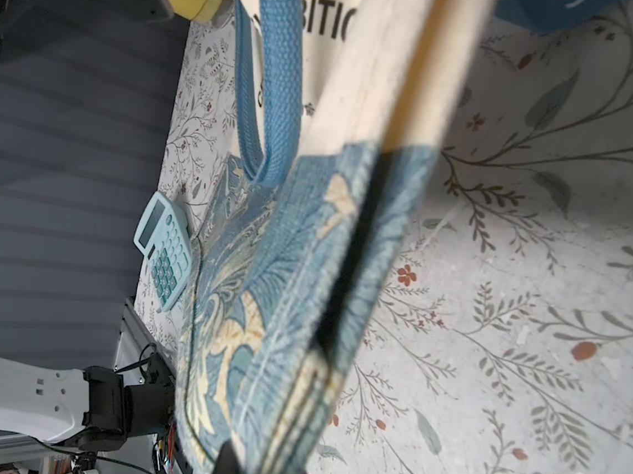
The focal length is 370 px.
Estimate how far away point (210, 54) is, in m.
0.584
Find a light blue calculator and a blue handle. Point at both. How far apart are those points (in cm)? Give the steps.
Light blue calculator: pixel (163, 241), depth ~ 58.4 cm
Blue handle: pixel (277, 24), depth ~ 13.3 cm
Difference in the image plane ~ 17.4 cm
Depth difference = 58.4 - 13.3 = 45.1 cm
Total distance = sqrt(difference in the image plane**2 + depth difference**2) = sqrt(17.4**2 + 45.1**2) = 48.3 cm
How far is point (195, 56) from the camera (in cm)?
63.0
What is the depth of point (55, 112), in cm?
64.5
